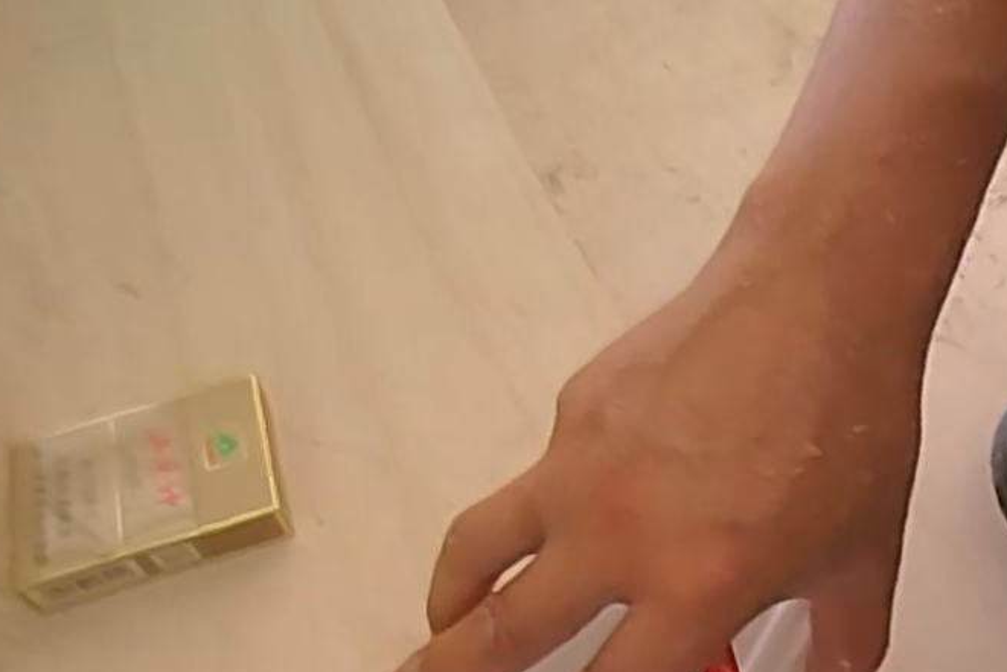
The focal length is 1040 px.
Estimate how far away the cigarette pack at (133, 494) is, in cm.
36.0
